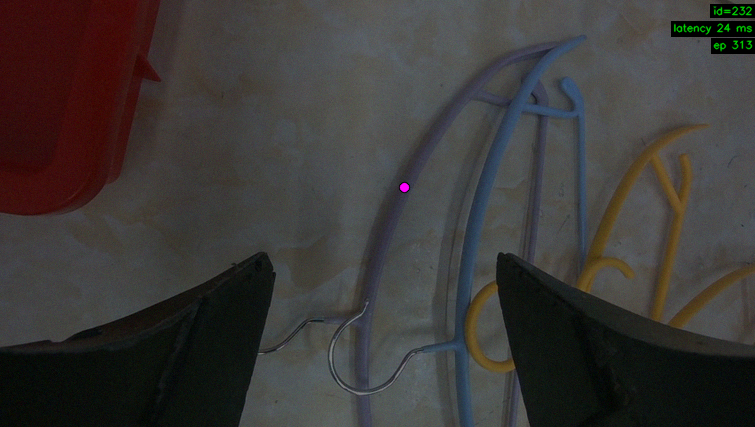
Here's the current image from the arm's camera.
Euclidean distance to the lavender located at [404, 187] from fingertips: 0.099 meters
